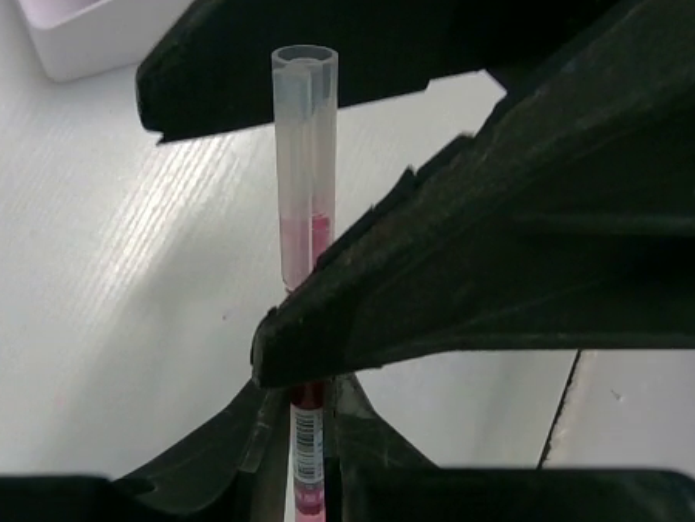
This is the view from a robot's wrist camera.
between the point at (x=437, y=74) and the point at (x=419, y=325) which is further from camera
Answer in a sentence.
The point at (x=437, y=74) lies farther out.
Compare the depth of the point at (x=50, y=338) and the point at (x=528, y=314); which is closer to the camera? Tell me briefly.
The point at (x=528, y=314), I think.
Are the camera and the point at (x=145, y=223) more than 28in apart?
No.
Say how far the point at (x=255, y=496) is from the point at (x=419, y=325). I need it in inches. Tell me briefly.
Straight line: 1.3in.
I'd like the distance from the camera to the point at (x=394, y=291). I need it in inches. Answer in a sentence.
I'd say 2.8in.
